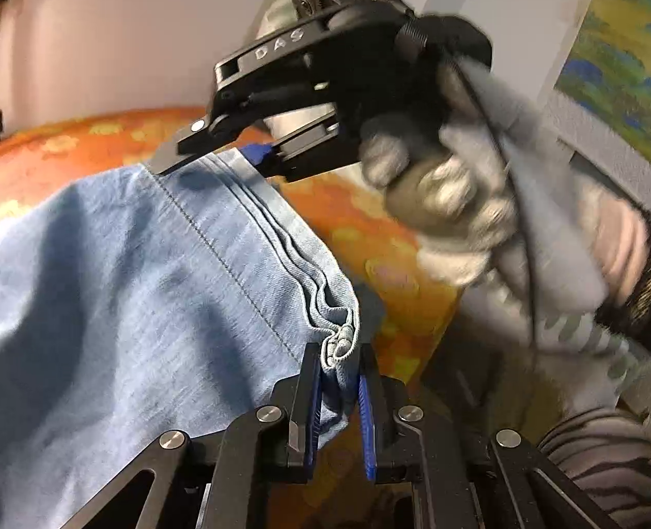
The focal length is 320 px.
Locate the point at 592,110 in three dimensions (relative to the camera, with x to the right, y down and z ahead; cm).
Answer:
(103.5, -61.8, 79.9)

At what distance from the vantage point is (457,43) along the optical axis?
0.10 meters

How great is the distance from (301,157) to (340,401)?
14.7 cm

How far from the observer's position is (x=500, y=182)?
120mm

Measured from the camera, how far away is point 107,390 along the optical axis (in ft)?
0.41

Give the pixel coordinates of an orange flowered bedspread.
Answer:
[61,144]

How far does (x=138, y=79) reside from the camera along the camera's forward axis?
465mm

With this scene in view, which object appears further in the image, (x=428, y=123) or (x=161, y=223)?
(x=161, y=223)

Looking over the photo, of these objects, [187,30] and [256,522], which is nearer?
[256,522]

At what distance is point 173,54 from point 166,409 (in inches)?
25.92

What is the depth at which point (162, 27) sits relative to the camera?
42.2cm

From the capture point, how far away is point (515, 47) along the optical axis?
894 millimetres

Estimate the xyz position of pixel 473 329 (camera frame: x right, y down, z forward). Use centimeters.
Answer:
(25.8, 11.4, 50.8)

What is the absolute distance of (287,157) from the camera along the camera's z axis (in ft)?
0.63

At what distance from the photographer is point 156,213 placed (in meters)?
0.17

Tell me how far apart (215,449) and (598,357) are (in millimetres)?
608

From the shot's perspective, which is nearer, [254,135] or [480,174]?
[480,174]

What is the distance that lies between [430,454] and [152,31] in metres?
0.70
